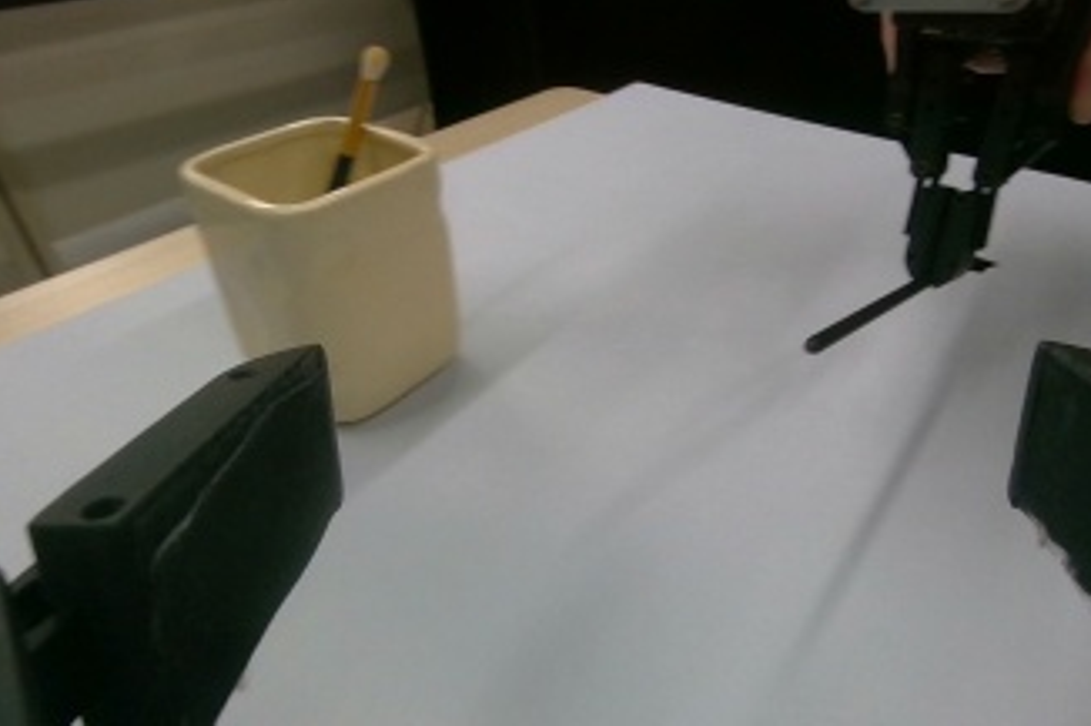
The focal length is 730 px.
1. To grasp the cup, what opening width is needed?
~9.6cm
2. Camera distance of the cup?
~27.3cm
